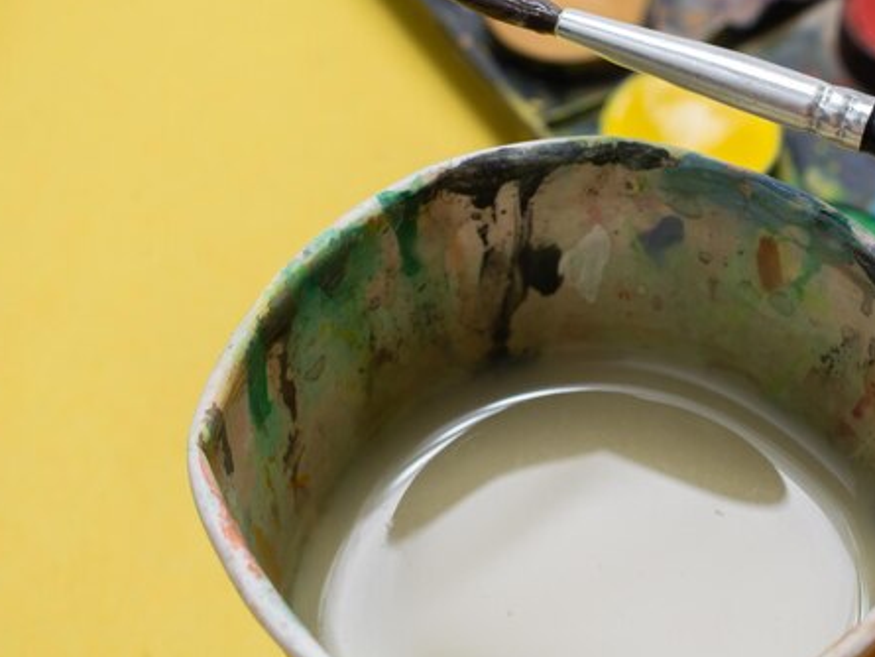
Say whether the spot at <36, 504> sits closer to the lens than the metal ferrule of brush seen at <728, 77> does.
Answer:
no
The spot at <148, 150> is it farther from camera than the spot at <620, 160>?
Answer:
yes
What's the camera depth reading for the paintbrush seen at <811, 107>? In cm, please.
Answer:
18.7 centimetres
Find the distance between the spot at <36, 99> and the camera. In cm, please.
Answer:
30.7 centimetres
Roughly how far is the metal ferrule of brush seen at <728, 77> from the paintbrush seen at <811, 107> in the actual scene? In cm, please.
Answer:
0.8 centimetres
